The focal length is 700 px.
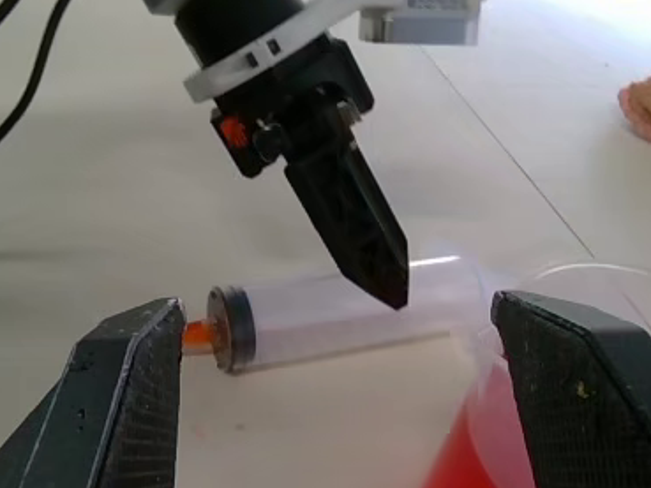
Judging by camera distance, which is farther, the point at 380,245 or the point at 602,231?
the point at 602,231

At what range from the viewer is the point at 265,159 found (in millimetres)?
250

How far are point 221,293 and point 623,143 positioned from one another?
0.38 meters

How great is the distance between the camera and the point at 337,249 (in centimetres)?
26.1

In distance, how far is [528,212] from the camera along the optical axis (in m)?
0.44

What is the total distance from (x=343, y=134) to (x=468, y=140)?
0.901 feet

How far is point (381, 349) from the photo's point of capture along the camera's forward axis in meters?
0.30

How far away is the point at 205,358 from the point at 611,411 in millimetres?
225

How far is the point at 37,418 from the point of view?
0.07 m

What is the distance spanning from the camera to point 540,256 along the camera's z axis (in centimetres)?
39.7

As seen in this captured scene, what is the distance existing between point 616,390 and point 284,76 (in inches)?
7.40

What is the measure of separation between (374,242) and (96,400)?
19.9cm

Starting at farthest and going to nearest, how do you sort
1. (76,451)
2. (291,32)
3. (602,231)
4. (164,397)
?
1. (602,231)
2. (291,32)
3. (164,397)
4. (76,451)

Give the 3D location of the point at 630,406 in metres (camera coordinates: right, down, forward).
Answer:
(0.029, 0.016, 0.069)

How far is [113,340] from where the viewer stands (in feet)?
0.25

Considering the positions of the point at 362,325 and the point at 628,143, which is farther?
the point at 628,143

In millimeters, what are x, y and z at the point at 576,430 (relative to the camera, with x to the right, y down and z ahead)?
(28, 21, 78)

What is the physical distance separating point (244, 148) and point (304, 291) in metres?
0.08

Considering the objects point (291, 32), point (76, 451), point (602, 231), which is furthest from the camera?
point (602, 231)

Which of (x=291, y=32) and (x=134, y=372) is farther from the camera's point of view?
(x=291, y=32)

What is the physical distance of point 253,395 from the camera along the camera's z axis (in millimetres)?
269

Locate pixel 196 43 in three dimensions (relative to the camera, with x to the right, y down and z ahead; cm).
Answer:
(-4.5, -6.9, 24.2)

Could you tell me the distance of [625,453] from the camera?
2.70 inches
